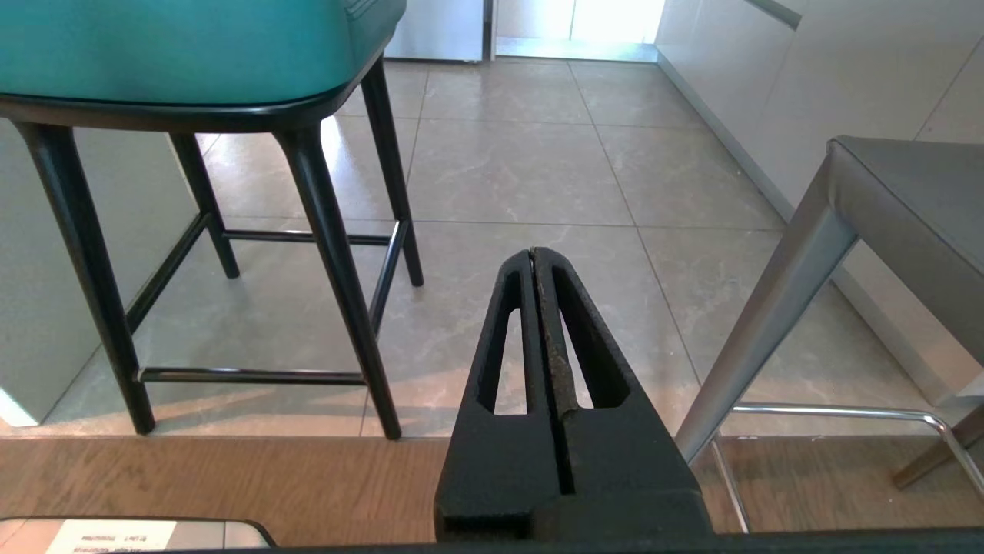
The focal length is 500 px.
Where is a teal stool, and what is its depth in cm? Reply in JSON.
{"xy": [182, 68], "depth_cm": 40.9}
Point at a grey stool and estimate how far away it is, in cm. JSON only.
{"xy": [896, 189], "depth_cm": 35.8}
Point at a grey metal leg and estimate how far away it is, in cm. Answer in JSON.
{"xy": [818, 237], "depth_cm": 44.0}
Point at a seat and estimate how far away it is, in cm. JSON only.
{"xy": [108, 51], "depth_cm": 39.5}
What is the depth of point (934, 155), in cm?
39.5
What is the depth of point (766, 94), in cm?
133.5
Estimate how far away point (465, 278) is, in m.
1.114
